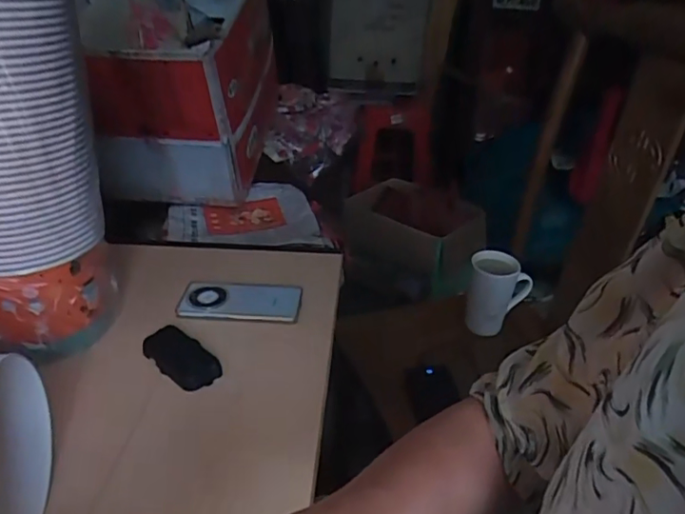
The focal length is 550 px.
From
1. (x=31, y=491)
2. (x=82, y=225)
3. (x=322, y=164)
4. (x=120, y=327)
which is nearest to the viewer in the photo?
(x=31, y=491)

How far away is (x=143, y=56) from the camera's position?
1.05 metres

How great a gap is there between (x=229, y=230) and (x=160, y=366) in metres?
0.68

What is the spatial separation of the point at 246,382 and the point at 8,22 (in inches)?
17.36

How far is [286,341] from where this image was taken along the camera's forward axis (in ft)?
2.35

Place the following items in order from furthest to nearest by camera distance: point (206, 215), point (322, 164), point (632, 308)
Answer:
point (322, 164) > point (206, 215) > point (632, 308)

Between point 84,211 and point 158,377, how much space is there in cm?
20.6

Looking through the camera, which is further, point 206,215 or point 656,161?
point 206,215

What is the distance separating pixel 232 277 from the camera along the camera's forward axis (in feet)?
2.68

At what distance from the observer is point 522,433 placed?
0.36 meters

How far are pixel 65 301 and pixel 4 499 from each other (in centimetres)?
23.6

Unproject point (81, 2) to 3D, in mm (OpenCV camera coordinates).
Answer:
(-499, -486, 1054)

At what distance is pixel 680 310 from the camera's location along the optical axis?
0.26 metres

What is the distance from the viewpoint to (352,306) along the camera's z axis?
1738 millimetres

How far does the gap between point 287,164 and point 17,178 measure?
1.02 m

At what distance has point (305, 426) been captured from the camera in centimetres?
60.8

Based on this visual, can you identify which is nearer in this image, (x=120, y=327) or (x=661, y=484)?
(x=661, y=484)

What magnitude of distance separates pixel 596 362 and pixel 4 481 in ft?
1.53

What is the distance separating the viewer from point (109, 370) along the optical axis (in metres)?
0.64

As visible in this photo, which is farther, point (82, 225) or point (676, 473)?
point (82, 225)

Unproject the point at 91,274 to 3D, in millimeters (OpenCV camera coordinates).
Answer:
(-302, 21, 665)

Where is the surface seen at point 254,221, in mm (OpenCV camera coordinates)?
(-213, -86, 1328)

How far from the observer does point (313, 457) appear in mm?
578
